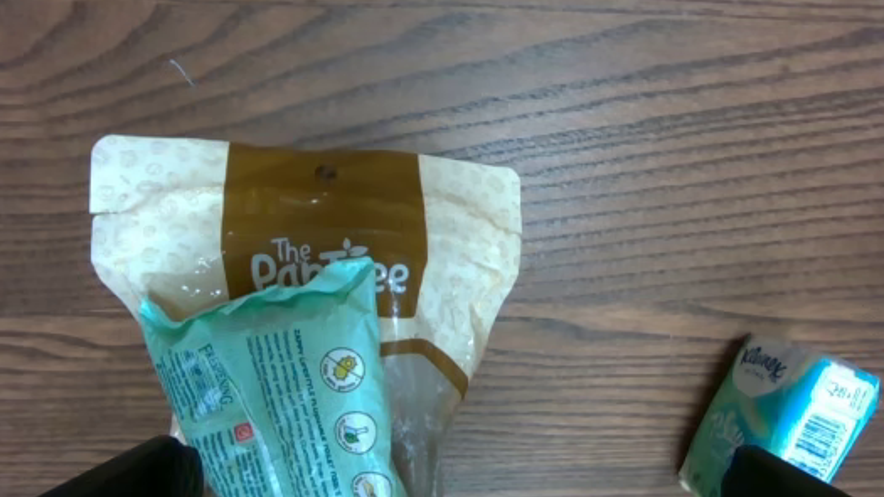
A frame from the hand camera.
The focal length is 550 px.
Q1. Please say distance from gripper finger tip until the tissue pack. Answer in cm. Return JSON.
A1. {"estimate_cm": 15.7}

Q2. Robot, how far forward along the tool axis is the teal packet from your fingertips? Answer in cm. Return JSON.
A2. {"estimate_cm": 5.6}

Q3. Could you tell me the side and height adjustment to line the gripper up with the brown-and-cream pouch? Answer in cm. Return JSON. Use signs: + is left and up.
A3. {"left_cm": 4.5, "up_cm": 0.6}

